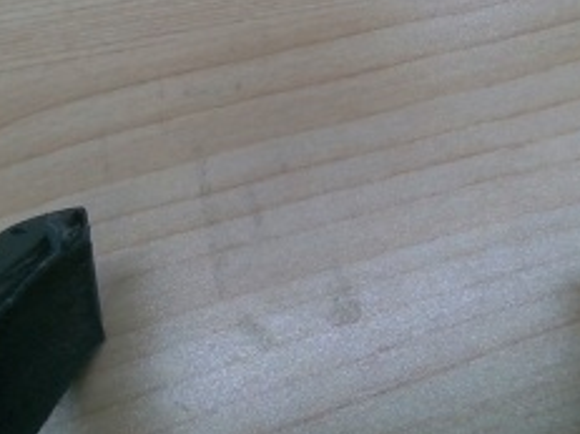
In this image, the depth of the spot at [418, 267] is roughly 11.7 cm.
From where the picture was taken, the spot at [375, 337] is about 11.2 cm away.
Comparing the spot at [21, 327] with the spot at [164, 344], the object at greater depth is the spot at [164, 344].
